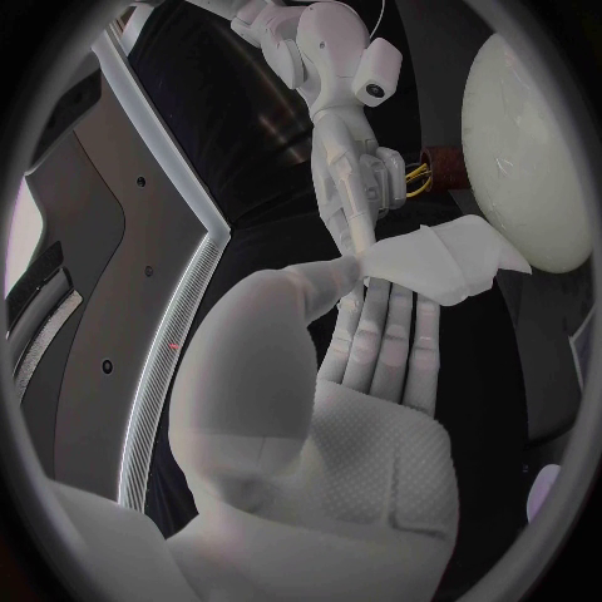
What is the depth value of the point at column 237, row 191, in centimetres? 127.5 cm
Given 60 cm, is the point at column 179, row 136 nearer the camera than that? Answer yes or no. no
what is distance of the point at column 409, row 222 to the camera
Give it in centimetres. 70.1 cm
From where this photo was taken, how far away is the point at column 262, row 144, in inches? 38.4 in
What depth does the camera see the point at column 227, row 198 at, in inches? 52.8 in
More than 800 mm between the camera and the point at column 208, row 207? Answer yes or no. yes
